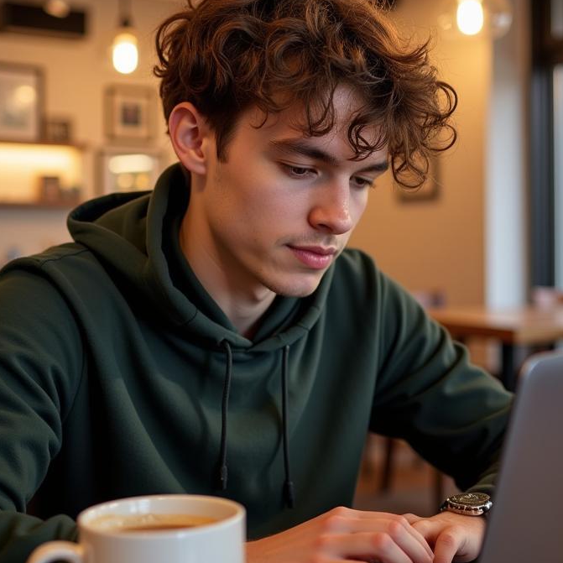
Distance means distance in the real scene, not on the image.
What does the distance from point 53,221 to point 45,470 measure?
6.07 metres

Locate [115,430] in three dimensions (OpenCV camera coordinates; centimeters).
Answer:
(-20, 18, 114)

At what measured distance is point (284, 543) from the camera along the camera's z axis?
81cm

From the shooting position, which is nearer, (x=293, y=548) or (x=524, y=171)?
(x=293, y=548)

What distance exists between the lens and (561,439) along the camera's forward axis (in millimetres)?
622

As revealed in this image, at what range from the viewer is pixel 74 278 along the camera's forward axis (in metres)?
1.16

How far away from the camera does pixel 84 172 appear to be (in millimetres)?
7021

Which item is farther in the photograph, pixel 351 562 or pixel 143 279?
pixel 143 279

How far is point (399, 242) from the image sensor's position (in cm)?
668

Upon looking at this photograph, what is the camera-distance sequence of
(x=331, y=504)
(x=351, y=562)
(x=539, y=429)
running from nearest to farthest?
1. (x=539, y=429)
2. (x=351, y=562)
3. (x=331, y=504)

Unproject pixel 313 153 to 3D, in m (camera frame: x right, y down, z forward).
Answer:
(0.04, -0.15, 1.07)

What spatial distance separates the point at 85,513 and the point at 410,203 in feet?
19.9

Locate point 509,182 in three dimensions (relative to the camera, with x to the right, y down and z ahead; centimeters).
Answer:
(147, -64, 605)

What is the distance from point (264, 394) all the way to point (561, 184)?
5.19 metres

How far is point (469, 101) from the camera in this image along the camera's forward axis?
604 centimetres

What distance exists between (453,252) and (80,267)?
524cm

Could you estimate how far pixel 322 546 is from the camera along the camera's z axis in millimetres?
791

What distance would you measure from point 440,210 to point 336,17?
5228 millimetres

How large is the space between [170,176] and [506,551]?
2.76 ft

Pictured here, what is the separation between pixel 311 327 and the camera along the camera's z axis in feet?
4.37

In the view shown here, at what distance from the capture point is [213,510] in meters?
0.64

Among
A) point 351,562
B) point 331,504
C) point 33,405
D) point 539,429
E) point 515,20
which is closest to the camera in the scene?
point 539,429

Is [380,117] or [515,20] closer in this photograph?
[380,117]
